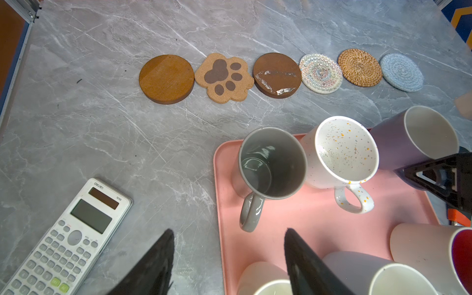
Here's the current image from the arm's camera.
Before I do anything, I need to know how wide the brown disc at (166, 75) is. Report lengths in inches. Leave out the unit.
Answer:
4.3
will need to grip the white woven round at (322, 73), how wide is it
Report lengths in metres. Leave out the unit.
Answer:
0.099
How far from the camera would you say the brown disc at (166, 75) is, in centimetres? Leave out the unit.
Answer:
34.0
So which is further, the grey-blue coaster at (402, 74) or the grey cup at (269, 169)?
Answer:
grey-blue coaster
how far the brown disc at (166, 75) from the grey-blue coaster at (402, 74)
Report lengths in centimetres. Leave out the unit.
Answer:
55.2
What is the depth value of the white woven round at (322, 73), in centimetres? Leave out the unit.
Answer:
38.1
